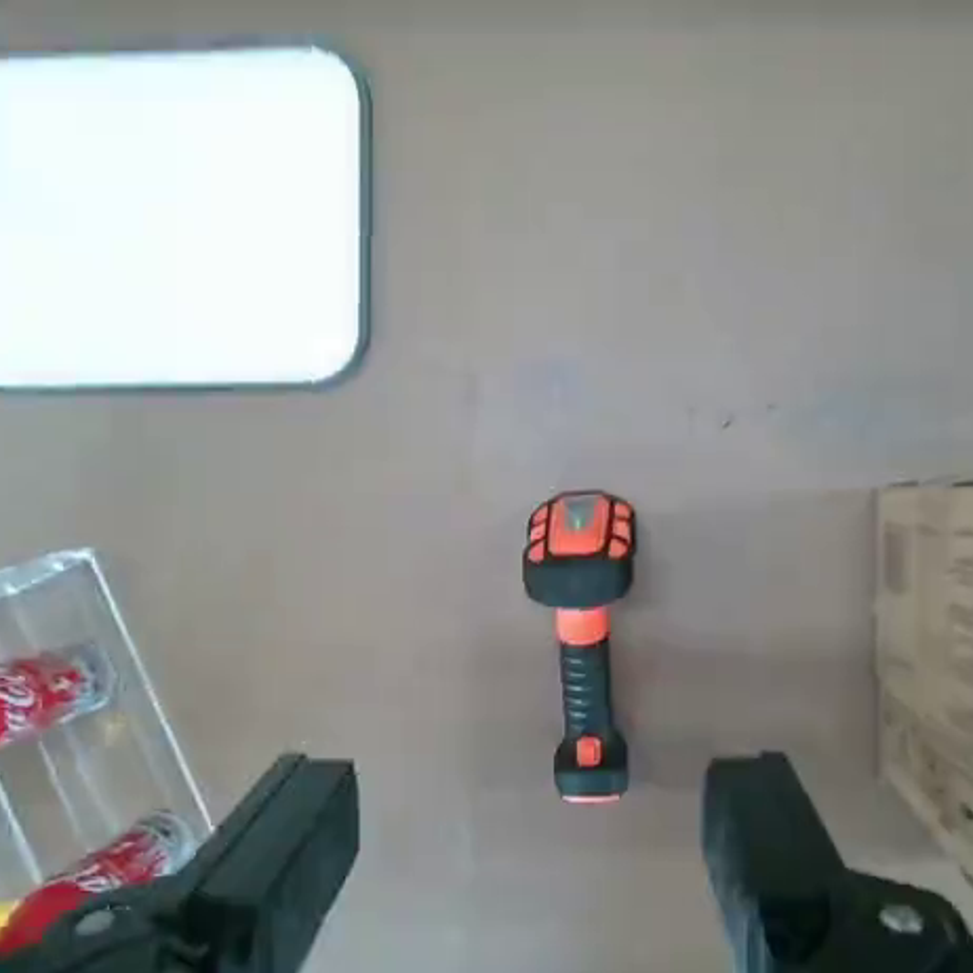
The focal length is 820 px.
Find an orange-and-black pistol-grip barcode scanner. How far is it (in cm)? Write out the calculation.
Location: (584, 531)
Edges: (571, 801), (582, 492)
Size in pixels = sqrt((582 - 571)^2 + (801 - 492)^2) = 309 px
Actual size ≈ 20.3 cm
Depth = focal length * actual size / size in pixels = 820 * 20.3 / 309 = 53.9 cm
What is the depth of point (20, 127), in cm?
60.0
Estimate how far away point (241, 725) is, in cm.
60.6
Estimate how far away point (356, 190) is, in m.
0.58
